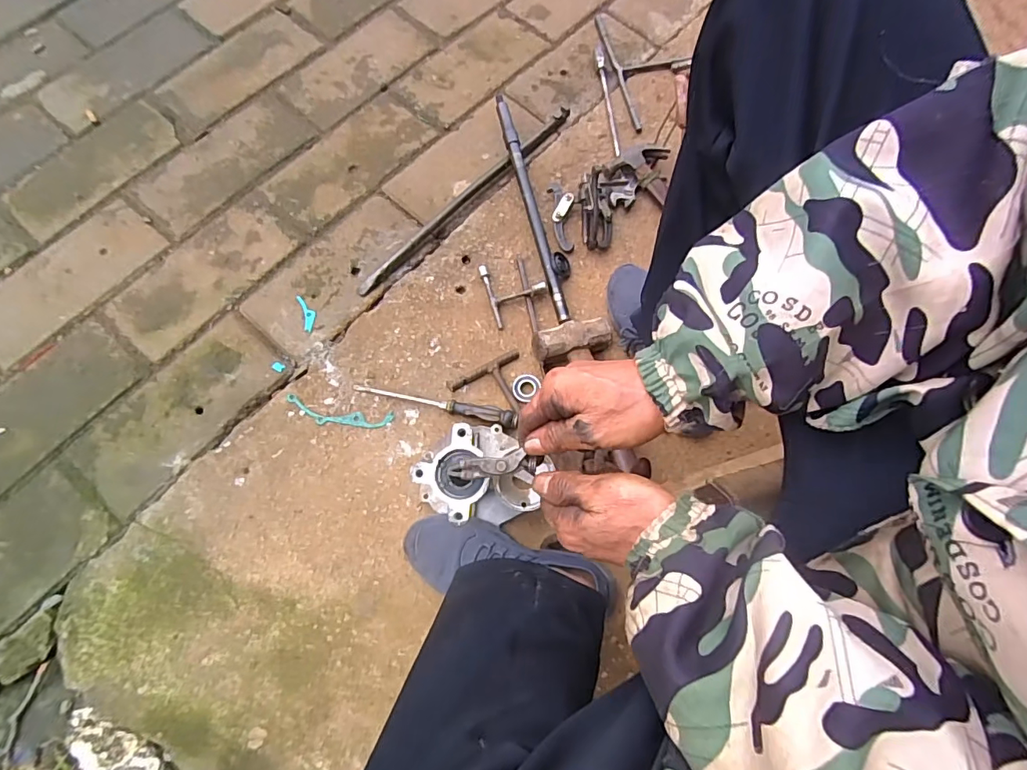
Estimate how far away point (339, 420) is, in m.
0.67
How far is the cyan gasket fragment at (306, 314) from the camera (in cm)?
72.5
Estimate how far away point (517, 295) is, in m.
0.73
